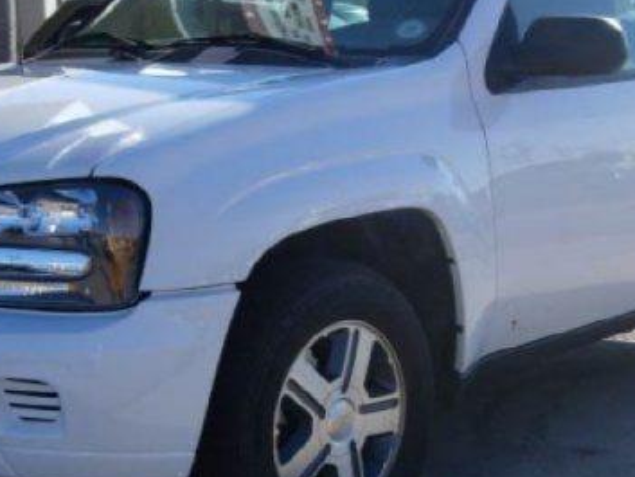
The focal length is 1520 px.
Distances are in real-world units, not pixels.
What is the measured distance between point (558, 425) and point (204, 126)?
245 cm

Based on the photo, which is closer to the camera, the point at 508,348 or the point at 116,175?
the point at 116,175

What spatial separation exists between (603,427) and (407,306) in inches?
68.6

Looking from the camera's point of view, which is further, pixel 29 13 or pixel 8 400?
pixel 29 13

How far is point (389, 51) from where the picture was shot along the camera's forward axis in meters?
4.43

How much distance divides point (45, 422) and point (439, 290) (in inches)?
55.2

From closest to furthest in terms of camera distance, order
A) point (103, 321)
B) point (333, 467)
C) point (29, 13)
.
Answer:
point (103, 321) → point (333, 467) → point (29, 13)

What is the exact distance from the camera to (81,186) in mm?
3493

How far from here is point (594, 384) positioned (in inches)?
245

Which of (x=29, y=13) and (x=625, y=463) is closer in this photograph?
(x=625, y=463)

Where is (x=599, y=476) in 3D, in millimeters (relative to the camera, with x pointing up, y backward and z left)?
(-784, -5003, -933)

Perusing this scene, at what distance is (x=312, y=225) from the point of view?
3.81 m

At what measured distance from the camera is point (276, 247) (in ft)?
12.6

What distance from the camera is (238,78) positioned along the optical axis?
164 inches

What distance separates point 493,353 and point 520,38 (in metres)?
0.95

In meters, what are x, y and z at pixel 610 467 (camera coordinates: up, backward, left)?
(-0.77, -5.10, -0.99)

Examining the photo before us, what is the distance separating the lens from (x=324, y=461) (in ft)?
13.2

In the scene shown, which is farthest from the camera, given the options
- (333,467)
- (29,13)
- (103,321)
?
(29,13)

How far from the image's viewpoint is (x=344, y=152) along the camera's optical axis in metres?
3.92

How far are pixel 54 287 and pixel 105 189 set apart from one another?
25cm

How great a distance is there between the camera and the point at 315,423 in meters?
3.97

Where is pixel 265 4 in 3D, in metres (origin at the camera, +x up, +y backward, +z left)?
(0.73, -4.73, 0.16)

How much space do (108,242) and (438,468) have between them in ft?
6.55
